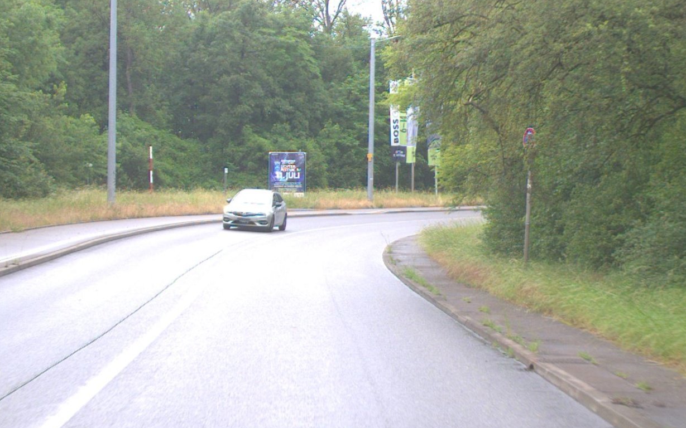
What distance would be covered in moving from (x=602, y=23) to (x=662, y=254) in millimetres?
4166

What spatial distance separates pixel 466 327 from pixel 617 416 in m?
11.1

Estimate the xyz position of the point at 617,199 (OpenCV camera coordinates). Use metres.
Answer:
(5.07, -0.27, 35.43)

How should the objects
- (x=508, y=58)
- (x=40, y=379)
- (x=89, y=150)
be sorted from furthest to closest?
(x=89, y=150), (x=508, y=58), (x=40, y=379)

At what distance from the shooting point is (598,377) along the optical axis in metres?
17.0

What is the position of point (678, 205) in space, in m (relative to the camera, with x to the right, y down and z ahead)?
(5.39, -0.14, 30.77)

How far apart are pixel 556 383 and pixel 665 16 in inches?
505

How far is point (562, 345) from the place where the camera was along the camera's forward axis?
69.1 feet

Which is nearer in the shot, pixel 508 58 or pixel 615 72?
pixel 615 72

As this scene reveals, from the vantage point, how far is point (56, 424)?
13.4 metres

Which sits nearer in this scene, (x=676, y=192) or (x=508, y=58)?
(x=676, y=192)

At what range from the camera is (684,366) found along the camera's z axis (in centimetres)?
1860

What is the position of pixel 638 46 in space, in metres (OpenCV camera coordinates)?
(4.37, -2.46, 28.28)

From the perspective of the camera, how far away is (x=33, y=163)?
67.0m

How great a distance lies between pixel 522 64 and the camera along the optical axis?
35.3 m

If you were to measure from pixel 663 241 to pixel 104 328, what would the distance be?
11100 mm

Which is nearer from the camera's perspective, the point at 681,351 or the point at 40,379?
the point at 40,379

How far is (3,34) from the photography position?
65927mm

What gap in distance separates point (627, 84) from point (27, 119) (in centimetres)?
4118

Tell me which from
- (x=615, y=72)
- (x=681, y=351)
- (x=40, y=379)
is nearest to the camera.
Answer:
(x=40, y=379)

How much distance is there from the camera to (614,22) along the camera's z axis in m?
28.7

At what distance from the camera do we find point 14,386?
15926 mm

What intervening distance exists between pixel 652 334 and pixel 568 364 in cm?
254
